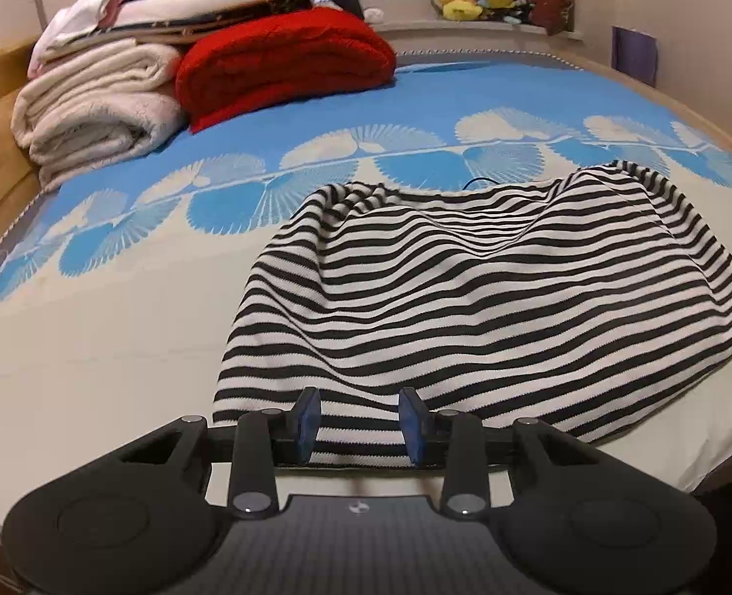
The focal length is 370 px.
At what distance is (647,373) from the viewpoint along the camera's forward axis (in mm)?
198

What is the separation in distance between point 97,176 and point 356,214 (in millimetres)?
876

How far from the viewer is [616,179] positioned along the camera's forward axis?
0.335 m

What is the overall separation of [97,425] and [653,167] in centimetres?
87.9

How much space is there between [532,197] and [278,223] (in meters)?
0.307

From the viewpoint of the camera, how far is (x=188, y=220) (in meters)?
0.503

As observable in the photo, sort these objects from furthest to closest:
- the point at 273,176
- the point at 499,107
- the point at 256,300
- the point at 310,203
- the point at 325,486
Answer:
the point at 499,107 → the point at 273,176 → the point at 310,203 → the point at 256,300 → the point at 325,486

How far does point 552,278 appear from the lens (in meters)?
0.258

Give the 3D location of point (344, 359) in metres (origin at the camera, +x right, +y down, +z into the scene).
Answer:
(-0.015, 0.043, 0.251)

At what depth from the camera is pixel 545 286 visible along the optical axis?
0.253m

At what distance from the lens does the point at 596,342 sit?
0.216 meters

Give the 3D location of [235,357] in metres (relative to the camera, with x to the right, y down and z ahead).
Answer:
(-0.089, 0.040, 0.237)

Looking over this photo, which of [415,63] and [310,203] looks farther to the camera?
[415,63]

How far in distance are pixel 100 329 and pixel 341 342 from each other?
0.323 m

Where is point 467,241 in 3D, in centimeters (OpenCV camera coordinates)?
(8.6, -4.8, 30.1)

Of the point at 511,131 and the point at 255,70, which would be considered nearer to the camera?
the point at 511,131

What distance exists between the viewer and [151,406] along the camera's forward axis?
0.279 m

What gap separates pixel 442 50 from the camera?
1203 millimetres

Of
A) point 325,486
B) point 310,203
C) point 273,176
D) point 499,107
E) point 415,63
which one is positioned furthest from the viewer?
point 415,63

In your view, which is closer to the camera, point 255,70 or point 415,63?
point 255,70

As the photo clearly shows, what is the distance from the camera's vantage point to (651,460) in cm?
17.9

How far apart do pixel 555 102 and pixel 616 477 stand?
3.027ft

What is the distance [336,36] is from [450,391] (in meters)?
0.883
